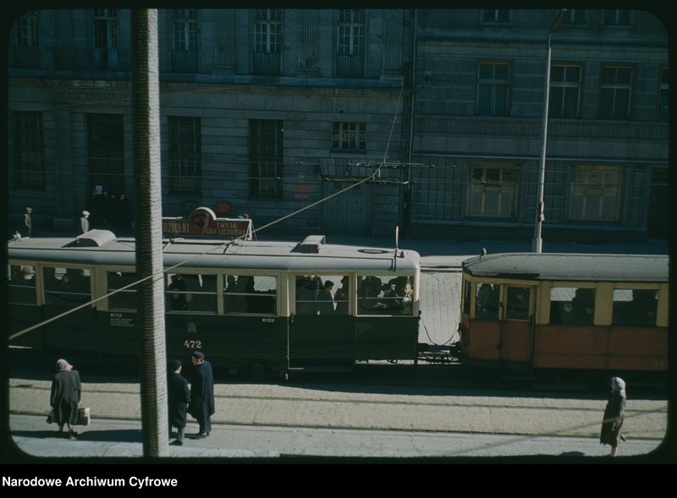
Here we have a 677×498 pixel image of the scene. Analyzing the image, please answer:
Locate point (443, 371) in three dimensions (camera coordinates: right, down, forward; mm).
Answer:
(1964, 2306, 12328)

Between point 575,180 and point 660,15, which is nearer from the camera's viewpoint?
point 660,15

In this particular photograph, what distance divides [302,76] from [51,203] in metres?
9.58

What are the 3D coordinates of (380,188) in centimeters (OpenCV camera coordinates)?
(151, -219, 2362)

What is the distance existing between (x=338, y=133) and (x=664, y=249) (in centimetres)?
1208

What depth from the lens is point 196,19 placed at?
22.1 m

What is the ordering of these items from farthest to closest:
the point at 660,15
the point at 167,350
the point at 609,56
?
the point at 609,56 > the point at 167,350 > the point at 660,15

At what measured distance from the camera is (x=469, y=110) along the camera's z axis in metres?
23.2

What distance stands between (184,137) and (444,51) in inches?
375

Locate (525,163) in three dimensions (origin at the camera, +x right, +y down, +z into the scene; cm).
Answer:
(658, -301, 2314)

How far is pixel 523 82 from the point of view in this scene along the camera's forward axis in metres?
22.8

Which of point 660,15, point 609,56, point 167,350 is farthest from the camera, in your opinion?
point 609,56

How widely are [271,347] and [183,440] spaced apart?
2744 millimetres

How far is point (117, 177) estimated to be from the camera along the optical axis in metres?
23.2

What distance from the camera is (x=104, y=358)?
1159 centimetres

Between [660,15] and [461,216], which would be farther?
[461,216]

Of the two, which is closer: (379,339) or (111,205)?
(379,339)

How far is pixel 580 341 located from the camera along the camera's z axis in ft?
36.4

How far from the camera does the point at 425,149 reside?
23.5 meters

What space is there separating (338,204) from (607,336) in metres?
14.0

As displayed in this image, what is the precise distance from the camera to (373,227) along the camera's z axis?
942 inches

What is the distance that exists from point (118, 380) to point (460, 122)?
15.9 meters

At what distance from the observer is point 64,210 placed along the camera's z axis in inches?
891
